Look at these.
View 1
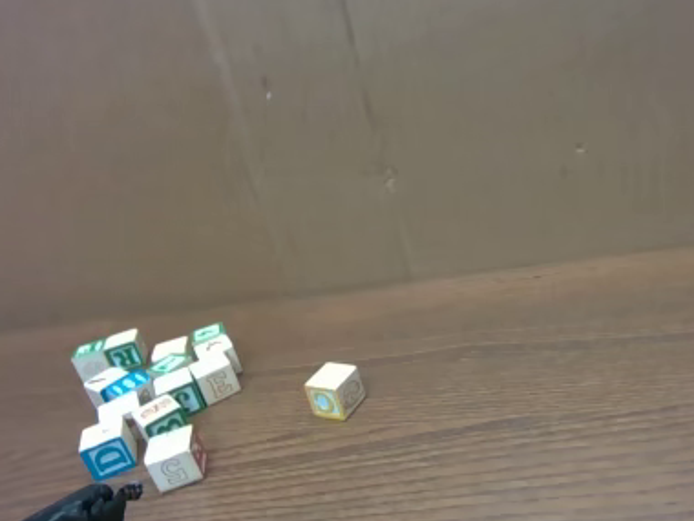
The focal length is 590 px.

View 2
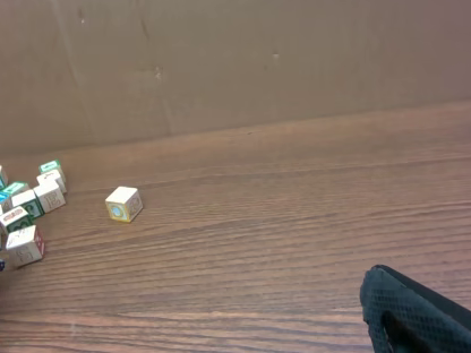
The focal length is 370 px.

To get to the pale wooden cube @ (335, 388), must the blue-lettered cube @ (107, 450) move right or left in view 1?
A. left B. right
B
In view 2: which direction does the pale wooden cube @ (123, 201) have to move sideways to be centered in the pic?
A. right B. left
A
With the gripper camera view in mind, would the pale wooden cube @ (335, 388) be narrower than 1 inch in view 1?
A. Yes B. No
B
